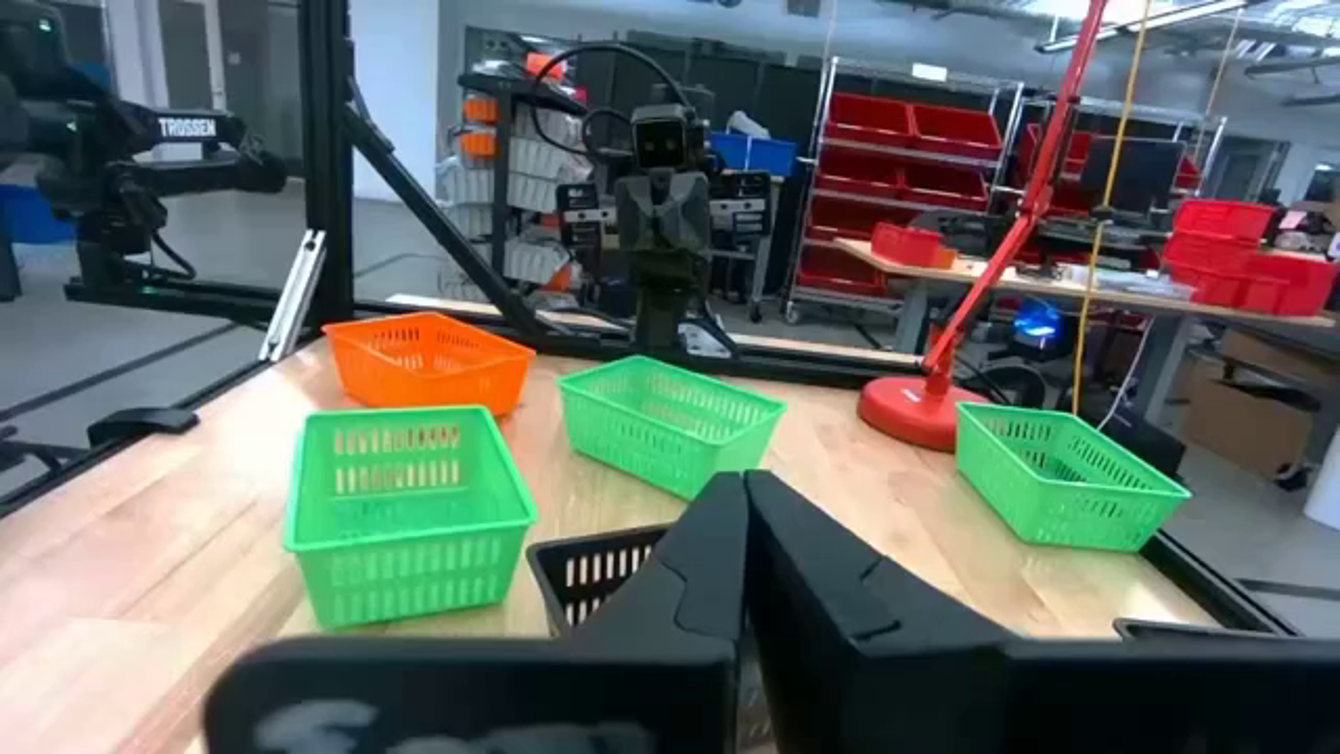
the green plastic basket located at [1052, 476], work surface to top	58 millimeters
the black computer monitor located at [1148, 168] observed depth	2834 millimeters
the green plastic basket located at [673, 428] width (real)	153 millimeters
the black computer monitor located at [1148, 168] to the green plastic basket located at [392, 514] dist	3398 millimeters
